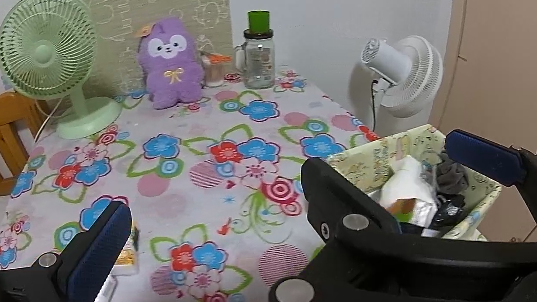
Input: Which appears later when sweeping across the photo from left to right, the white fan at <409, 65> or the purple plush?
A) the white fan
B) the purple plush
Output: A) the white fan
Input: Dragging the mouse pointer from the purple plush to the white fan at <409, 65> in this image, which way would it move, right or left?
A) right
B) left
Output: A) right
Input: Once the picture is given a quarter turn to the left, is the green lid positioned higher or lower than the green desk fan at <47, 42>?
A) lower
B) higher
Output: B) higher
Input: If the arm picks up objects in order from the left of the image to the right, which does it grab first, the green desk fan at <47, 42> or the green lid?
A) the green lid
B) the green desk fan
Output: B) the green desk fan
Input: If the green desk fan at <47, 42> gets picked up only if it is not farther from the camera than the green lid, does the green desk fan at <47, 42> get picked up?
A) no
B) yes
Output: B) yes
Input: Dragging both straight at the camera, does the green desk fan at <47, 42> reach it before the purple plush?
A) yes
B) no
Output: A) yes
